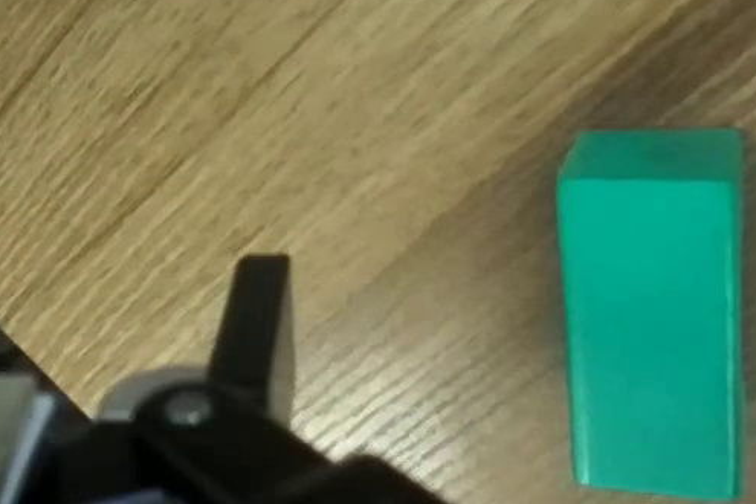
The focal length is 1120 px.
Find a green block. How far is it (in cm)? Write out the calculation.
Location: (649, 182)
Edges: (567, 314), (739, 314)
Span in the image = 739 - 567 = 172 px
True span ≈ 2.8 cm
Depth = focal length · true span / span in the image = 1120 · 2.8 / 172 = 18.2 cm
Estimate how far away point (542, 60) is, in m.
0.210
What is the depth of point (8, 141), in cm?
24.9
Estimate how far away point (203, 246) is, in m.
0.244
